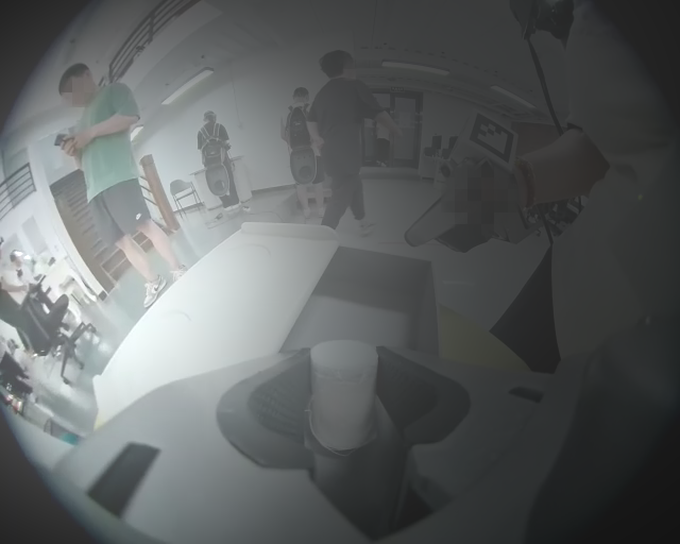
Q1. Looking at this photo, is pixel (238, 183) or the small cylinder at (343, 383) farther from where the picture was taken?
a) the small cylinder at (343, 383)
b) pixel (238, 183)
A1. b) pixel (238, 183)

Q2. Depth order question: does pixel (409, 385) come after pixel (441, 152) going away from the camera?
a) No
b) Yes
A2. a) No

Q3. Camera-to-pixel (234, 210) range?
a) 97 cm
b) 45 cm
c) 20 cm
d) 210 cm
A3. d) 210 cm

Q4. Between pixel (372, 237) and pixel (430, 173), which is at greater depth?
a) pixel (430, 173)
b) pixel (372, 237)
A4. a) pixel (430, 173)

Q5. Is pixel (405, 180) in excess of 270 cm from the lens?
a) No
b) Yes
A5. b) Yes

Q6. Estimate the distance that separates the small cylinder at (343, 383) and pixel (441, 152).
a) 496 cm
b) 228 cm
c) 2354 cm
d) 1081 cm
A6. a) 496 cm

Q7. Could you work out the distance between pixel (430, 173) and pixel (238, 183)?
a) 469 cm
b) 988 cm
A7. a) 469 cm

